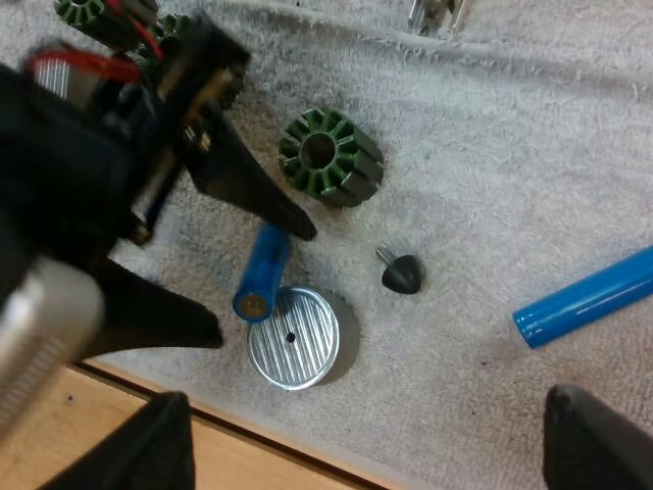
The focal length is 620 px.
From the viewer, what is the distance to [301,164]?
282 mm

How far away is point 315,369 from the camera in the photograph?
10.97 inches

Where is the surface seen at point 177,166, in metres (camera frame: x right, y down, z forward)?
(-0.062, -0.034, 0.244)

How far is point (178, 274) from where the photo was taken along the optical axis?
1.121ft

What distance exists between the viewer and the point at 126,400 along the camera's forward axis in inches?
13.51

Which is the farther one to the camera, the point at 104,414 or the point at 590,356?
the point at 104,414

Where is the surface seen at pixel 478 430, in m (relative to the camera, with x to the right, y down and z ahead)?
(0.064, 0.079, 0.281)

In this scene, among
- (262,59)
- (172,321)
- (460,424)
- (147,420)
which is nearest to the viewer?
(147,420)

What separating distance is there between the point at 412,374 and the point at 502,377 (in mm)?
41

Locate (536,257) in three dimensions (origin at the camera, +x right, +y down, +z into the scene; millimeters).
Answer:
(90, 2, 278)

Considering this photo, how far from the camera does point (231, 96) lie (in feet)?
1.09

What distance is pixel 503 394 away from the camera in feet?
0.91

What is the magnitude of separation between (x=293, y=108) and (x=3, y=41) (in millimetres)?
214

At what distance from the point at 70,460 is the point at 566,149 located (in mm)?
308

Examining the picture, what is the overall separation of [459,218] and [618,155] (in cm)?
7.2

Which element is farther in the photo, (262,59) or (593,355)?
(262,59)

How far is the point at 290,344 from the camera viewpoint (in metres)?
0.28

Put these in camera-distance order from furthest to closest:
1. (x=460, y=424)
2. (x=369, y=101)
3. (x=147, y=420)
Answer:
1. (x=369, y=101)
2. (x=460, y=424)
3. (x=147, y=420)

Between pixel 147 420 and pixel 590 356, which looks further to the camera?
pixel 590 356

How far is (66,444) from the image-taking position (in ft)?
1.16

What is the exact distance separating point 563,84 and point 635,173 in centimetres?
5.0

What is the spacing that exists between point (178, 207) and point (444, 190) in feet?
0.48

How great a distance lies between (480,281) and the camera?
285 millimetres
